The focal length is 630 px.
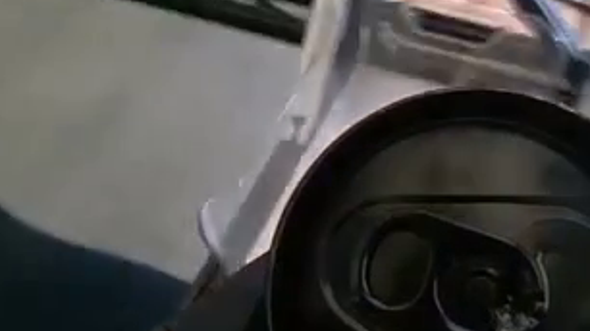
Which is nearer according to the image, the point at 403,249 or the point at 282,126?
the point at 403,249

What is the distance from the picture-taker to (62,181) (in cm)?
151.9

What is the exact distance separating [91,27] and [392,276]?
191.3cm

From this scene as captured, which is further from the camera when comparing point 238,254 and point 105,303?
point 105,303

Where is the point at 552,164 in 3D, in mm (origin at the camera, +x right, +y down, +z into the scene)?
(37, 0, 85)

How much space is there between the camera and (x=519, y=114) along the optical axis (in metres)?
0.086

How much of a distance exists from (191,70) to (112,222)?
0.496 m

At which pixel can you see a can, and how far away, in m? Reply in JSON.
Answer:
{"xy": [481, 272], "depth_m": 0.083}

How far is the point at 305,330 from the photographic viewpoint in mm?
89

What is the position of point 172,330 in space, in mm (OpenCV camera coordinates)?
(-14, 19, 77)

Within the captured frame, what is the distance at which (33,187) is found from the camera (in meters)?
1.514

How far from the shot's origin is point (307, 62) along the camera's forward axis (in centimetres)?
50.6

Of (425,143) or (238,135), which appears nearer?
(425,143)

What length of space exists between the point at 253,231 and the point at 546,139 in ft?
1.249

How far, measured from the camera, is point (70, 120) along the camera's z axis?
5.381 feet

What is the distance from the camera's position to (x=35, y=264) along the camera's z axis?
1.933 ft

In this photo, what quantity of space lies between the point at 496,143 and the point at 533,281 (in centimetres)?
2.0

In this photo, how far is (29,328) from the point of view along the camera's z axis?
0.562m
